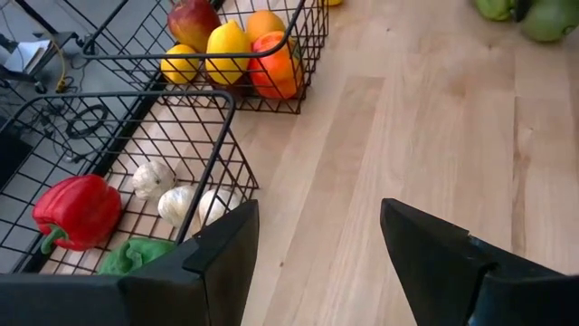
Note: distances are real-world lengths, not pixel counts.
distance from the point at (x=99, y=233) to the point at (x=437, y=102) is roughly 16.4 inches
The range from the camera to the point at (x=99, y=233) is 13.1 inches.
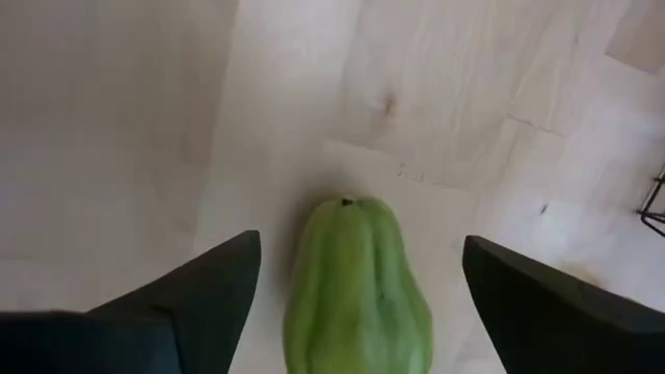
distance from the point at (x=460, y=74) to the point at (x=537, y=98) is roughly 2.0 inches
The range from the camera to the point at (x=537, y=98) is 7.1 inches.
